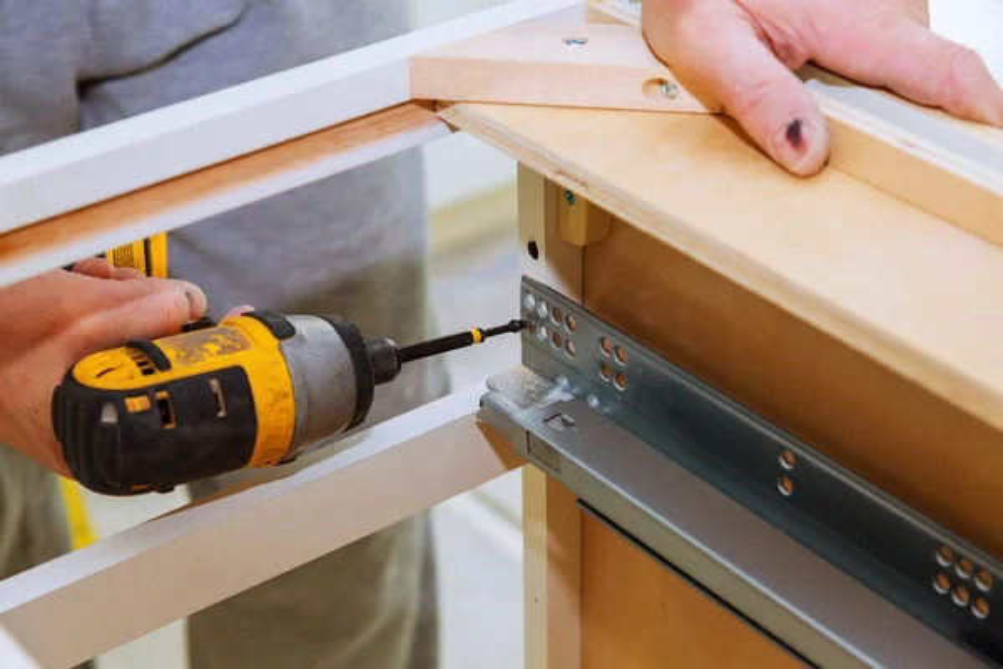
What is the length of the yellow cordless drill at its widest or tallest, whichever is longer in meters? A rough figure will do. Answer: 0.19 m
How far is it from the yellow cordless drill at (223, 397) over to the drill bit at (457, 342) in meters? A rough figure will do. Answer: 0.14 m
